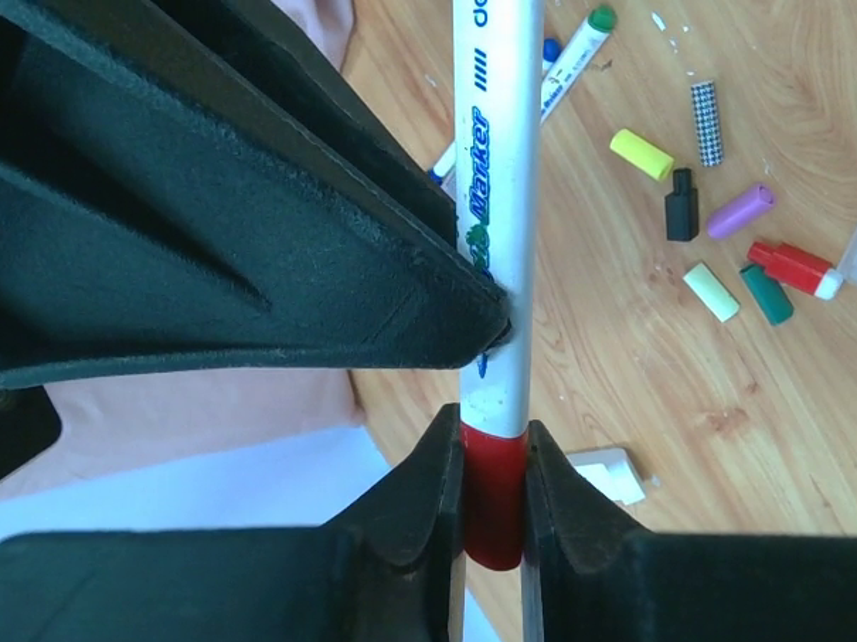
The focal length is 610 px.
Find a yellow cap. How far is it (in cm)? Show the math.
Pixel: (631, 148)
Edge pixels: (615, 136), (669, 172)
Size in pixels = sqrt((669 - 615)^2 + (172 - 136)^2) = 65 px
Actual size: about 3.2 cm
Depth = focal length * actual size / size in pixels = 610 * 3.2 / 65 = 30.0 cm
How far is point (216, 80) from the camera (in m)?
0.079
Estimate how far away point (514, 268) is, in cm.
9.5
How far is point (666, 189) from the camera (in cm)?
30.2
